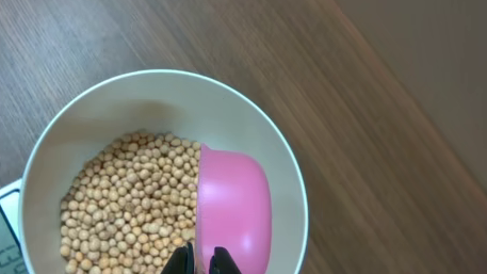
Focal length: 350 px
If this photo were printed mirror-reversed across a two-page spread, which page would the display be on, right or left? -> right
After a horizontal flip of this frame, like a selfie preview, where would the display appear: left or right? -> right
